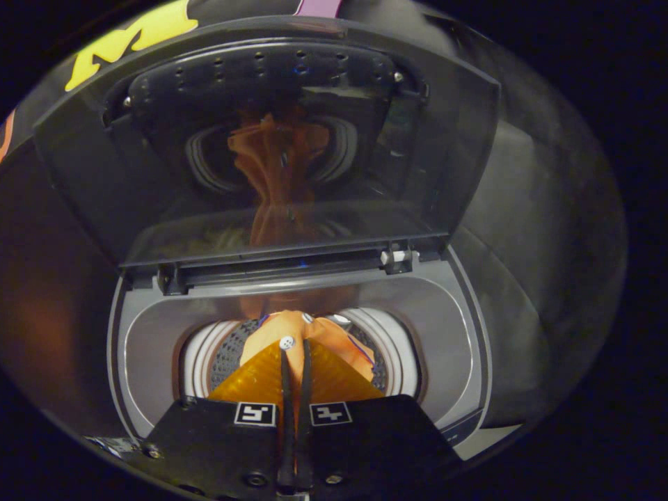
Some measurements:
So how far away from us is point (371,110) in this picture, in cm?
11.3
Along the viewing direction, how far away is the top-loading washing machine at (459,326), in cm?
17.6
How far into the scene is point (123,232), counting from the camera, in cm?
13.7
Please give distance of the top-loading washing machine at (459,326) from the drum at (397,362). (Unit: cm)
7.7
